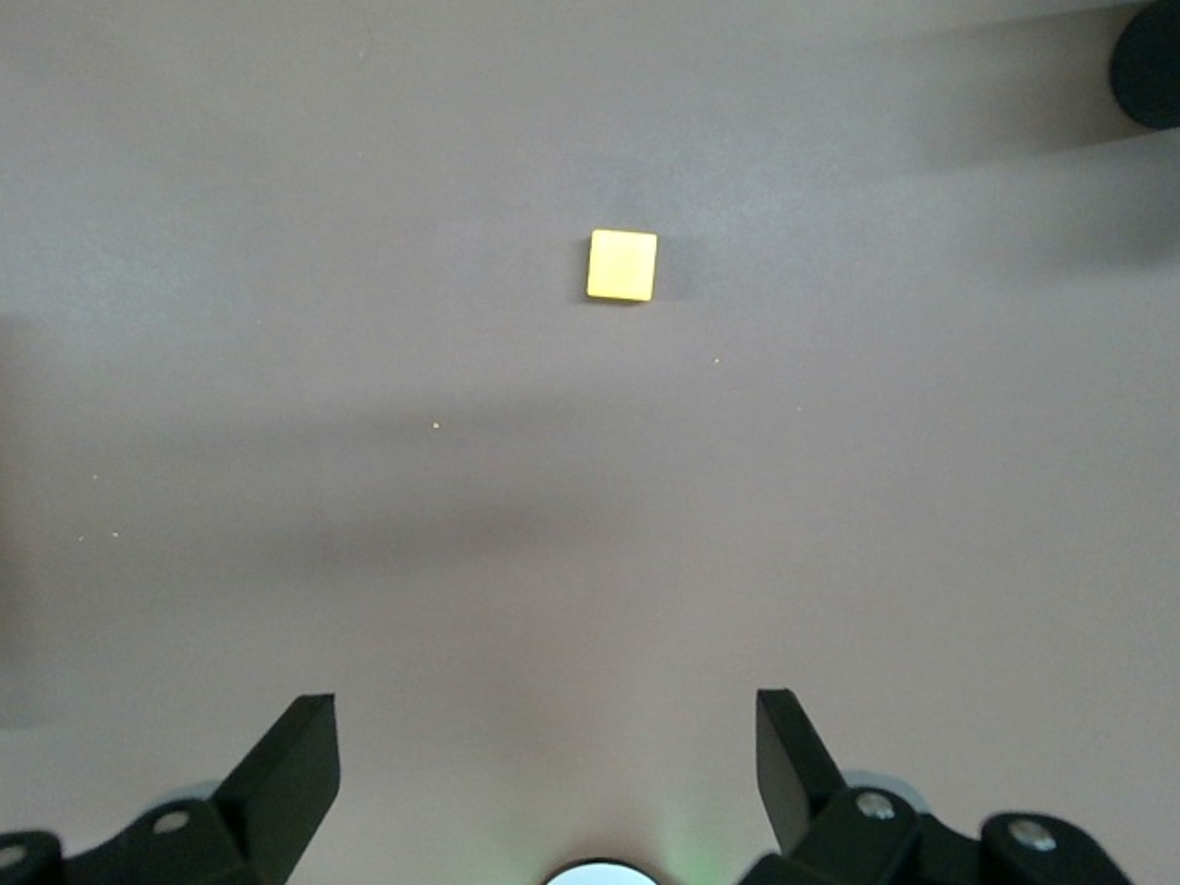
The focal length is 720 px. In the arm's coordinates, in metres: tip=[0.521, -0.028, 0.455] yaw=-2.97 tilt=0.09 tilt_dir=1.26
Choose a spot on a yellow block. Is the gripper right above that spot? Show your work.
Yellow block: pixel (620, 253)
Spot straight below the gripper: (598, 412)
Error right in the picture: about 0.020 m
Error up in the picture: about 0.128 m
Picture right, in the arm's axes = (cos(yaw), sin(yaw)) = (cos(-2.97), sin(-2.97)) = (-0.985, -0.171)
Picture up, in the arm's axes = (-sin(yaw), cos(yaw)) = (0.171, -0.985)
Move = error right * picture right + error up * picture up = 0.020 * (-0.985, -0.171) + 0.128 * (0.171, -0.985) = (0.002, -0.130) m
Goal = tip + move = (0.521, -0.028) + (0.002, -0.130) = (0.523, -0.158) m
Length of the move = sqrt(0.002^2 + (-0.130)^2) = 0.130 m
Lined up (within 0.02 m)? 0.130 >= 0.02, so no
